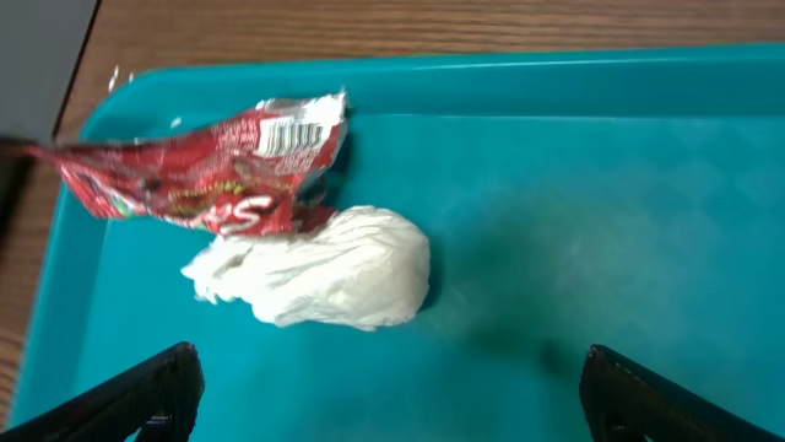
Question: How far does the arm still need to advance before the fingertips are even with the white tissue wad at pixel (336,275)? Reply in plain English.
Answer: Depth-wise, along the approach, the white tissue wad at pixel (336,275) lies in front of the fingers by 0.024m.

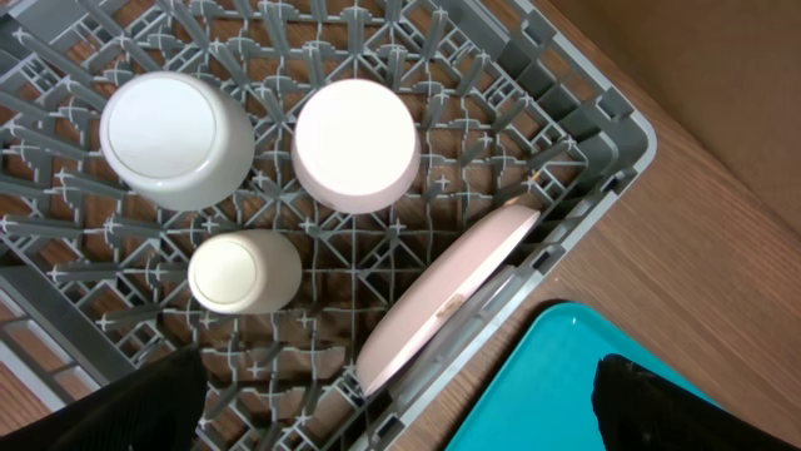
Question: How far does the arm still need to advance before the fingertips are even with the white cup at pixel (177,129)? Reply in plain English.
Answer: Depth-wise, along the approach, the white cup at pixel (177,129) lies in front of the fingers by 0.244m.

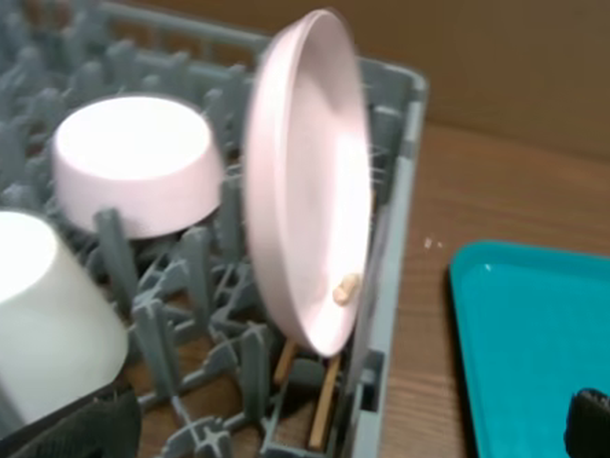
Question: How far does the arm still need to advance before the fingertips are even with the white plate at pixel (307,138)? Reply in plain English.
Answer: Depth-wise, along the approach, the white plate at pixel (307,138) lies in front of the fingers by 0.213m.

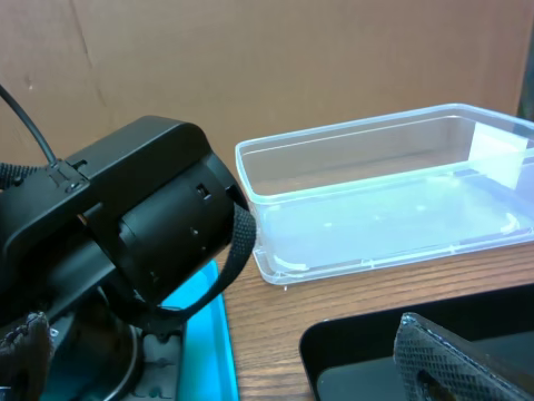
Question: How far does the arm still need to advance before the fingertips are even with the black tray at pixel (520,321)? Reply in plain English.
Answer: Depth-wise, along the approach, the black tray at pixel (520,321) lies in front of the fingers by 0.143m.

